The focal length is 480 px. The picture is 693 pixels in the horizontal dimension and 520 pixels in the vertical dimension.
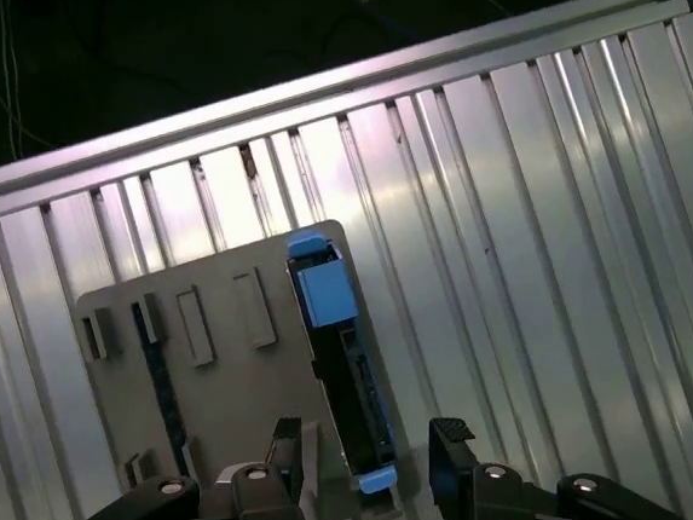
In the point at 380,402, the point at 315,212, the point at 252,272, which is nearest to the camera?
the point at 380,402

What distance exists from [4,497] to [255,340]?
22.5cm

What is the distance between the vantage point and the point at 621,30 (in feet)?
1.271

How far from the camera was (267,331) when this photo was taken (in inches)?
13.68

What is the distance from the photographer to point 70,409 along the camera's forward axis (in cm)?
35.7

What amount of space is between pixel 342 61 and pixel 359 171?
3.096 feet

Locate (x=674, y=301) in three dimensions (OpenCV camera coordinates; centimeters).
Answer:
(26.0, 3.3, 38.3)

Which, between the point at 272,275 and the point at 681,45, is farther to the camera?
the point at 681,45

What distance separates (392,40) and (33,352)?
1.129 metres

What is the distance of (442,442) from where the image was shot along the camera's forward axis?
14.0cm

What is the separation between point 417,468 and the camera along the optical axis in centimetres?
36.6

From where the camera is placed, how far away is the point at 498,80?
38.2 cm

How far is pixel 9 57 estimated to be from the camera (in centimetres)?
118.9

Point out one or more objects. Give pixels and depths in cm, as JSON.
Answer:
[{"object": "disk", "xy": [347, 369], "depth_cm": 21.4}]

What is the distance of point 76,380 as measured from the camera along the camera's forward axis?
0.358 m

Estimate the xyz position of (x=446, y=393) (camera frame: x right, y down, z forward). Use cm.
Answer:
(7.7, 10.3, 37.1)

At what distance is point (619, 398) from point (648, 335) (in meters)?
0.055

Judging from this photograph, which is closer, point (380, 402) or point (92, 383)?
point (380, 402)
